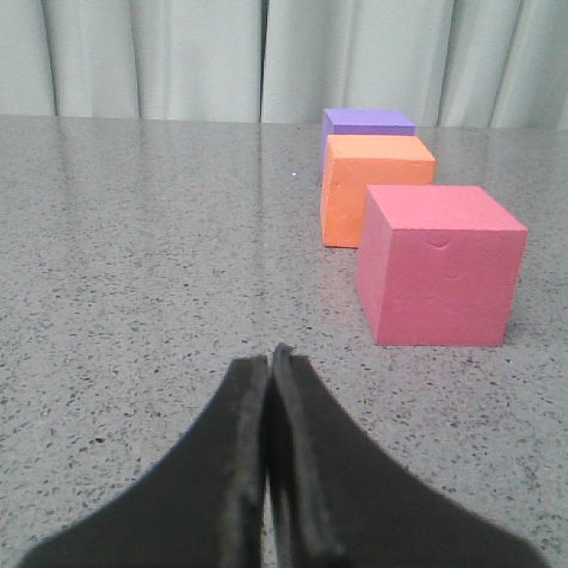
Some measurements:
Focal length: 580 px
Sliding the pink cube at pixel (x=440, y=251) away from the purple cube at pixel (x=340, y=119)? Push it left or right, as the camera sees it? right
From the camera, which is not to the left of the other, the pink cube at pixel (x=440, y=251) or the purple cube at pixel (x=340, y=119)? the pink cube
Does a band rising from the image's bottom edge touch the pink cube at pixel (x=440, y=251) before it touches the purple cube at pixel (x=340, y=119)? yes
